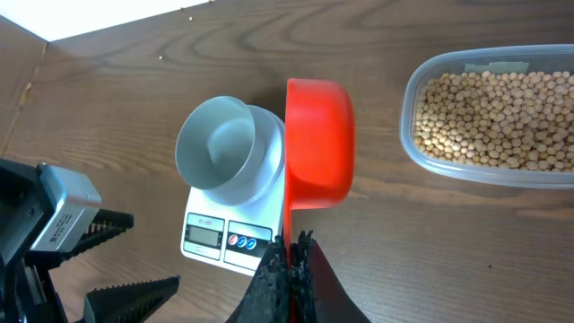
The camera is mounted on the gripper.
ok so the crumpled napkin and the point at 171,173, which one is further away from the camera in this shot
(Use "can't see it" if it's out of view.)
can't see it
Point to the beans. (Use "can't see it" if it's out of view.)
493,107
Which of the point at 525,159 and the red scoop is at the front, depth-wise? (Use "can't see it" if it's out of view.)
the red scoop
